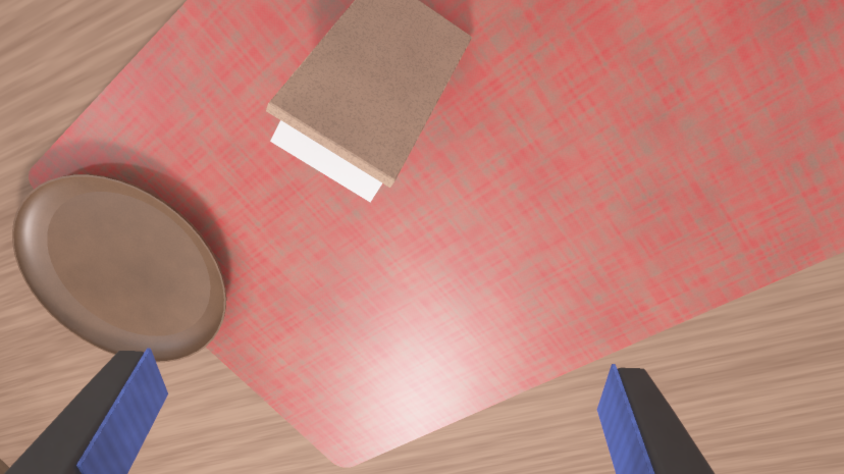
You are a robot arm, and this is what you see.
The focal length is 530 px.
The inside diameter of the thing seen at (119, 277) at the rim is 12.8 cm.
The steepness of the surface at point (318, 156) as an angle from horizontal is 0°.
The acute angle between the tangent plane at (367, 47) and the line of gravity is 27°.
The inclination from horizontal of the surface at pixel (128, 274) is 0°.
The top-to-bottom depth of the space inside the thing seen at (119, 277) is 0.9 cm.
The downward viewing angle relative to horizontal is 60°.
